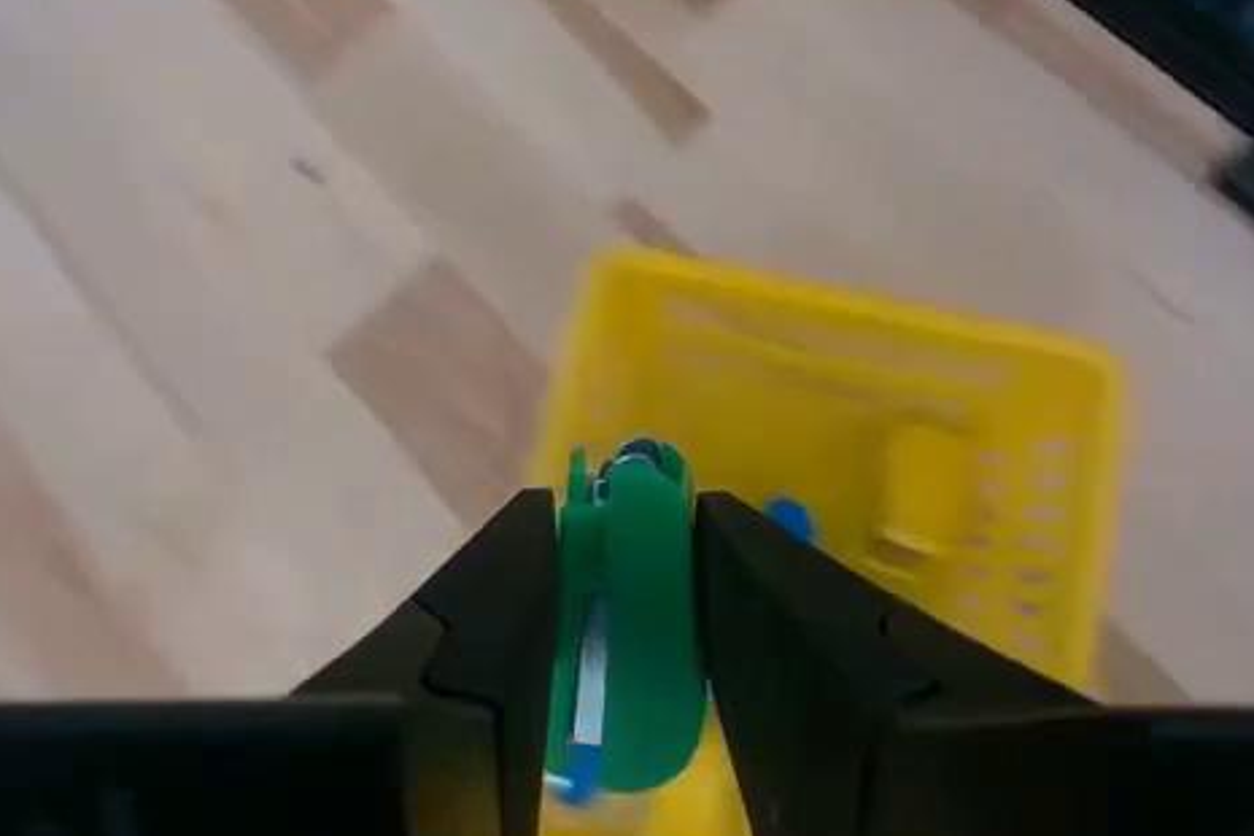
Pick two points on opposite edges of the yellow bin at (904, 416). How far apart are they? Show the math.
Actual size ≈ 11.5 cm
Edge pixels: (567, 344), (1109, 525)
Size in the image = √((1109 − 567)² + (525 − 344)²) = 571 px
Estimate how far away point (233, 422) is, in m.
0.26
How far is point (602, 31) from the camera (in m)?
0.27
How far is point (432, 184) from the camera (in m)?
0.27
